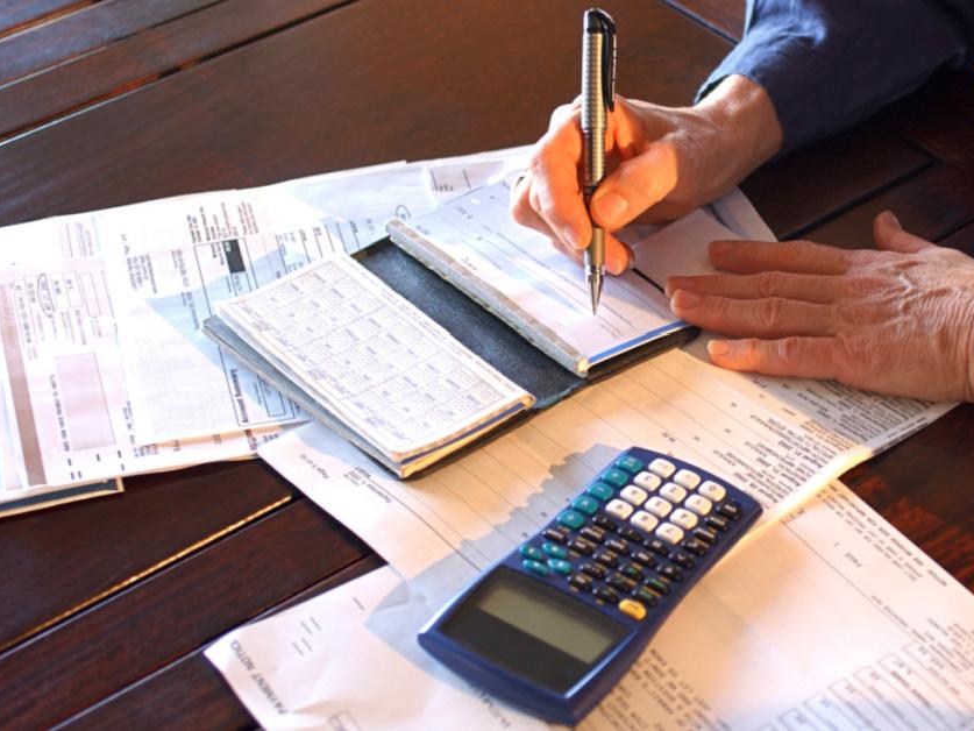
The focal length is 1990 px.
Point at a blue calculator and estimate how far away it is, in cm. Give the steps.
Pixel: (591, 584)
Endpoints: (469, 680), (725, 481)
Apparent size = sqrt((725 - 469)^2 + (680 - 481)^2) = 324 px
Actual size ≈ 13.4 cm
Depth = focal length * actual size / apparent size = 1990 * 13.4 / 324 = 82.3 cm
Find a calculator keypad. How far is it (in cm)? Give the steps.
Pixel: (633, 533)
Endpoints: (530, 572), (725, 494)
Apparent size = sqrt((725 - 530)^2 + (572 - 494)^2) = 210 px
Actual size ≈ 8.9 cm
Depth = focal length * actual size / apparent size = 1990 * 8.9 / 210 = 84.3 cm
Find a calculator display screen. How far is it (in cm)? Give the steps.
Pixel: (533, 629)
Endpoints: (453, 612), (610, 648)
Apparent size = sqrt((610 - 453)^2 + (648 - 612)^2) = 161 px
Actual size ≈ 6.5 cm
Depth = focal length * actual size / apparent size = 1990 * 6.5 / 161 = 80.3 cm
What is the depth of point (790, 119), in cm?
108.1
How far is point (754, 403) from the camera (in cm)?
92.7
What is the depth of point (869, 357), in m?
0.94
